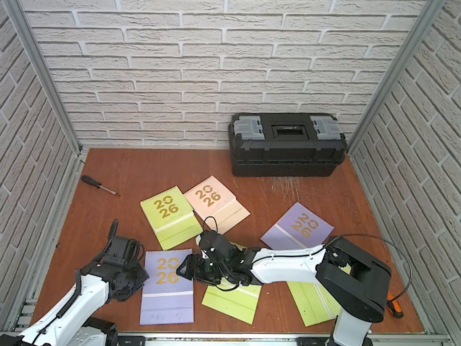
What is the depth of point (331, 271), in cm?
48.2
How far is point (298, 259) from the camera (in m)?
0.548
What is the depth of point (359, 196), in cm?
109.3
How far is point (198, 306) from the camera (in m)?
0.836
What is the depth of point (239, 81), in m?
1.042
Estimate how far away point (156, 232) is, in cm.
97.9
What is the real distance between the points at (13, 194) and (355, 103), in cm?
123.3
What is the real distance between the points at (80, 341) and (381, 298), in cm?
57.0
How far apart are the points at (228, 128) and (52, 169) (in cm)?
69.4
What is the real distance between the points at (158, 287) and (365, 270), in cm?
57.3
